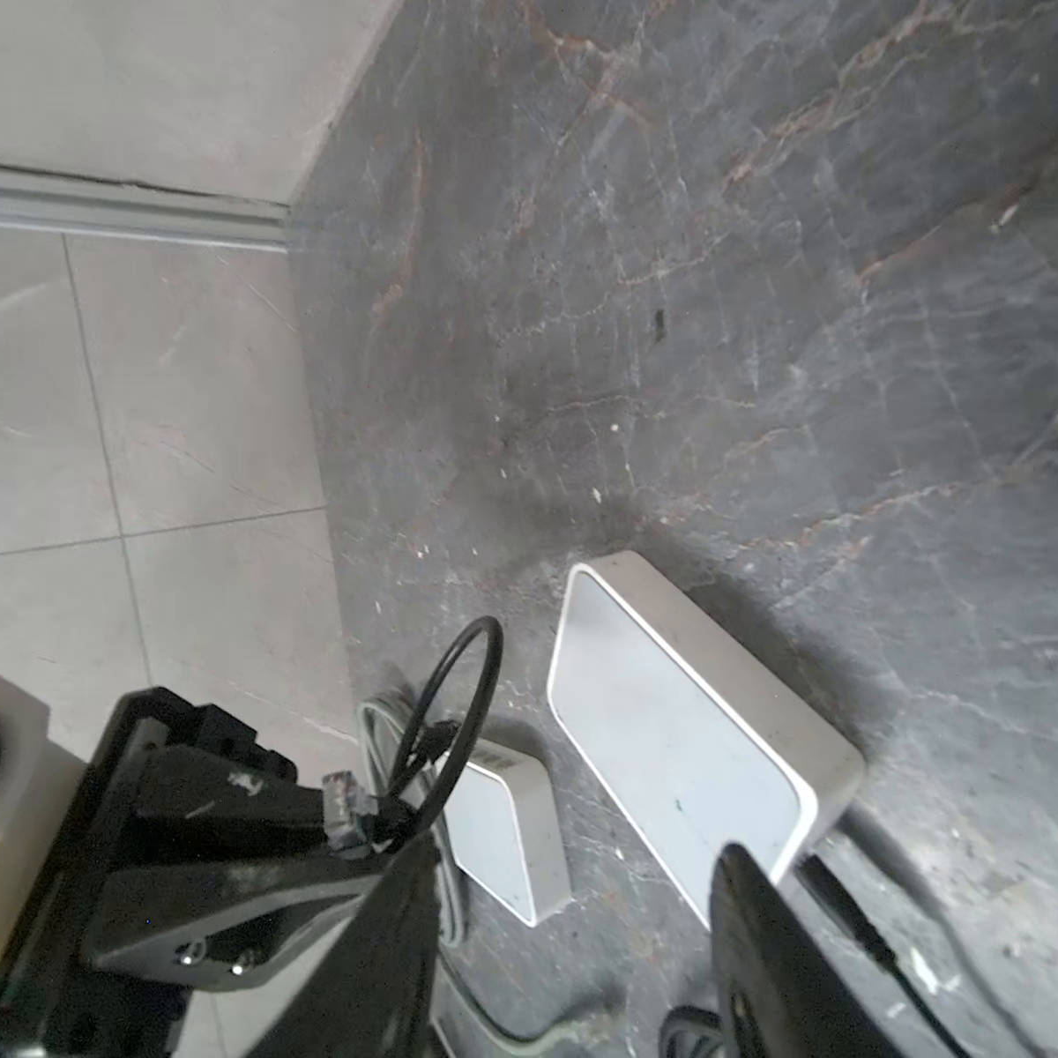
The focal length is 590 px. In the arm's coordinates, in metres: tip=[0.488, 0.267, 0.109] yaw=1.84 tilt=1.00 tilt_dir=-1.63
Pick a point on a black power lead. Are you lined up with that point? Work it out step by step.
Black power lead: at (824, 887)
Where the gripper would land, going straight down: (876, 704)
Error right in the image ≈ -0.002 m
Error up in the image ≈ -0.045 m
Image right, in the arm's axes = (cos(yaw), sin(yaw)) = (cos(1.84), sin(1.84)) = (-0.266, 0.964)
Image up, in the arm's axes = (-sin(yaw), cos(yaw)) = (-0.964, -0.266)
Move = error right * image right + error up * image up = -0.002 * (-0.266, 0.964) + (-0.045) * (-0.964, -0.266) = (0.044, 0.010) m
Target = tip + move = (0.488, 0.267) + (0.044, 0.010) = (0.532, 0.277) m
Distance to move = sqrt(0.044^2 + 0.010^2) = 0.045 m
Lined up (within 0.02 m)? 0.045 >= 0.02, so no
